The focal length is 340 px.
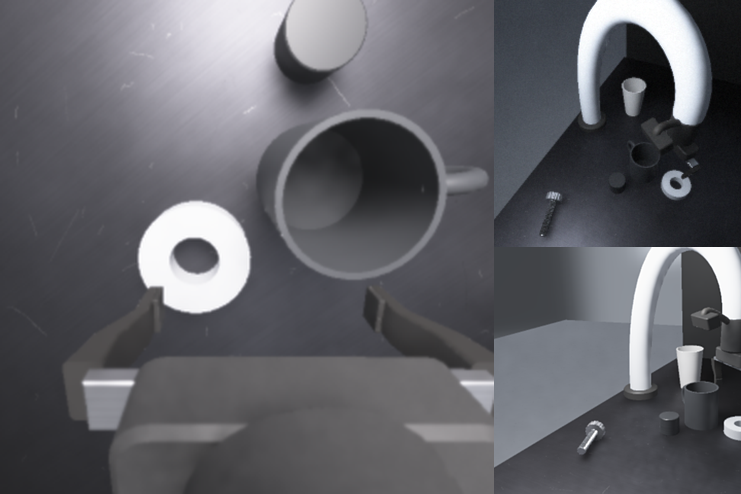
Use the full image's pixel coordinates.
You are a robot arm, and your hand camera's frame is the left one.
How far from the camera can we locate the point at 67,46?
185mm

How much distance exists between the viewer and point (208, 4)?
0.185 m

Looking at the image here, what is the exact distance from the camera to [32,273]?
0.225m

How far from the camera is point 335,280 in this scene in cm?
24.2

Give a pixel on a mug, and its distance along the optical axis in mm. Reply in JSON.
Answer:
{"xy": [359, 191], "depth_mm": 220}

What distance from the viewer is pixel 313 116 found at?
8.19 inches

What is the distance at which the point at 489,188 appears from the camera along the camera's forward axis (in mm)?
230

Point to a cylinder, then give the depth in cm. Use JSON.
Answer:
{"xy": [320, 32], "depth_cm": 16.2}

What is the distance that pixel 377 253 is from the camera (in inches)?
6.46
